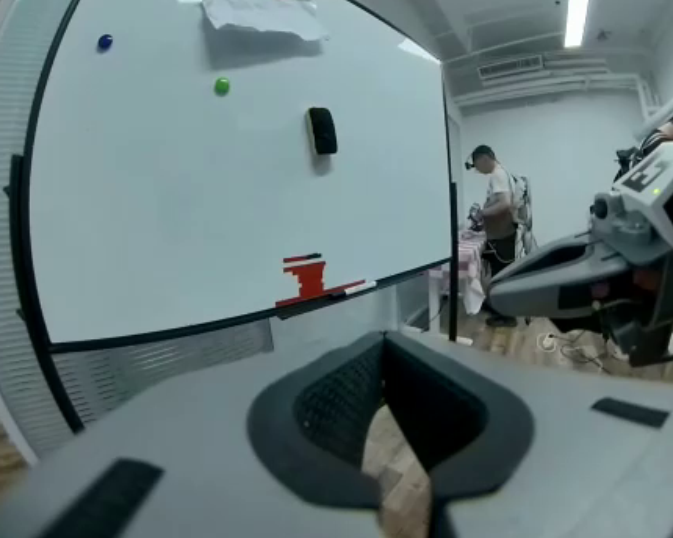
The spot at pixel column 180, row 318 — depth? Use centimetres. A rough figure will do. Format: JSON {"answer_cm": 41}
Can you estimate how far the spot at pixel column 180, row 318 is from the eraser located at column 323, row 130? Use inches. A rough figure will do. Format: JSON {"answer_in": 19}
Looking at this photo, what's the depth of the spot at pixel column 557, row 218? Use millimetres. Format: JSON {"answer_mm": 2512}
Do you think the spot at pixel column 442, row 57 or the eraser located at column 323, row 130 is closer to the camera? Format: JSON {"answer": "eraser located at column 323, row 130"}
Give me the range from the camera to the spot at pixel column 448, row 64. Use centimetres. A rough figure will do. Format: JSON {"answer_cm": 251}
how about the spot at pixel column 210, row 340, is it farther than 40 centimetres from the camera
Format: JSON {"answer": true}
